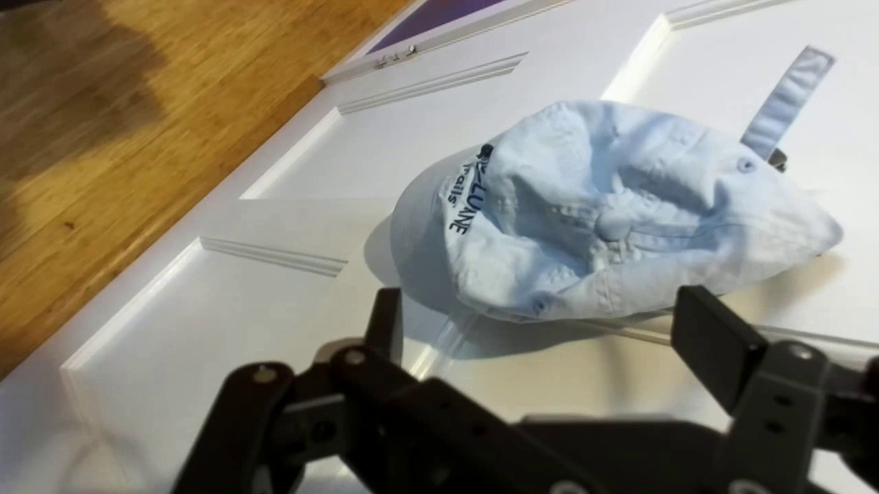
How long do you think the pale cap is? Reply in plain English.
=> I'd put the pale cap at 19 cm.
